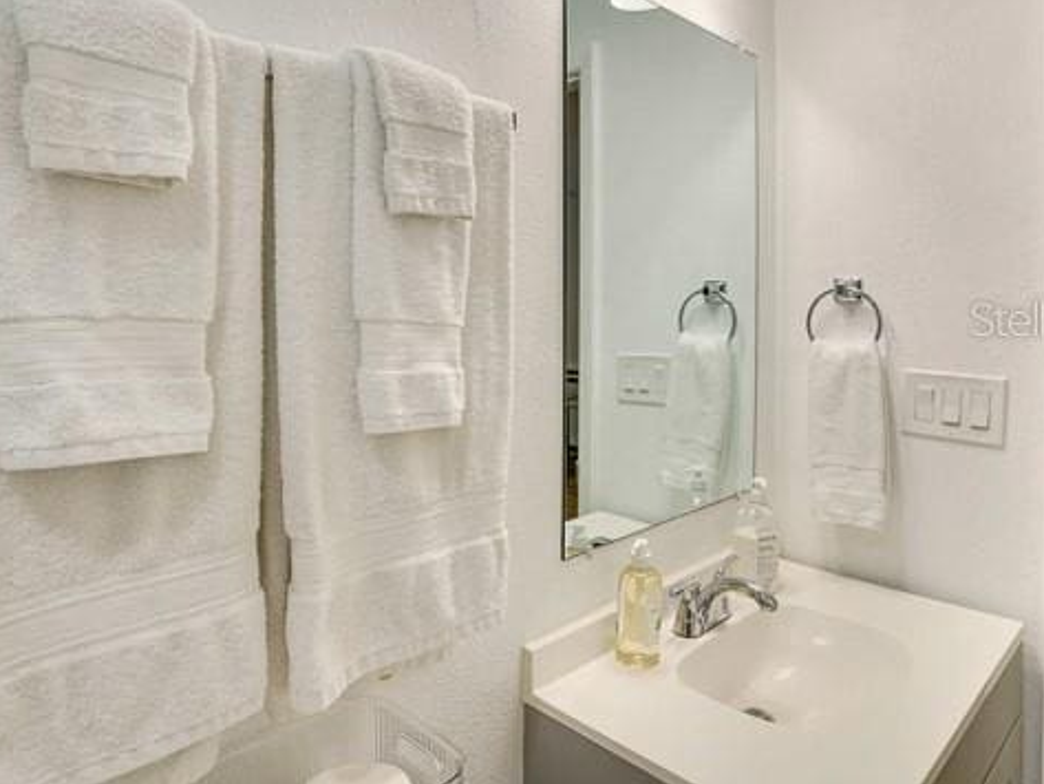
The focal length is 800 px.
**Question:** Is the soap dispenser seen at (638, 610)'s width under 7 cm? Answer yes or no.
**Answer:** Yes.

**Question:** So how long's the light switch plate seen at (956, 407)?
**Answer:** 16.2 cm.

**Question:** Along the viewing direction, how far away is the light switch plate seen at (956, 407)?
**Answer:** 126.9 cm.

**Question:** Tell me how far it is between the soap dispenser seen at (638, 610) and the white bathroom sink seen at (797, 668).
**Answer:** 35.4 cm.

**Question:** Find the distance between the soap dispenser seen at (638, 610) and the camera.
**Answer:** 107.6 cm.

